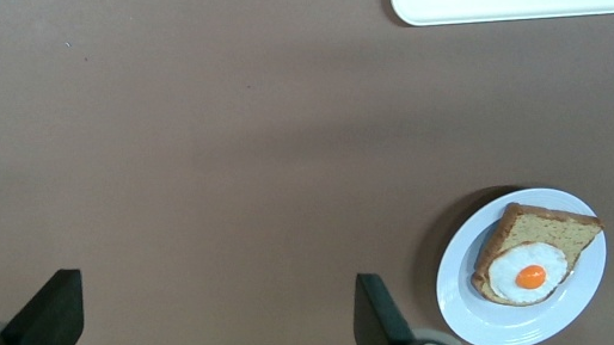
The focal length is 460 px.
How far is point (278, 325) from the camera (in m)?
0.576
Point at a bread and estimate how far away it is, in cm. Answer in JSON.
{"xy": [525, 223], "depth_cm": 52.6}
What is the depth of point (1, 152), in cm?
48.6
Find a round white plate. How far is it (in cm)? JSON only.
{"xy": [490, 325], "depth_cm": 58.1}
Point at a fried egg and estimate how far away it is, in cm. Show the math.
Location: (529, 269)
Edges: (489, 273), (565, 273)
Apparent size = 565 - 489 = 76 px
True size ≈ 9.4 cm
Distance = focal length · true size / apparent size = 460 · 9.4 / 76 = 56.9 cm
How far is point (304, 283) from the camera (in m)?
0.565
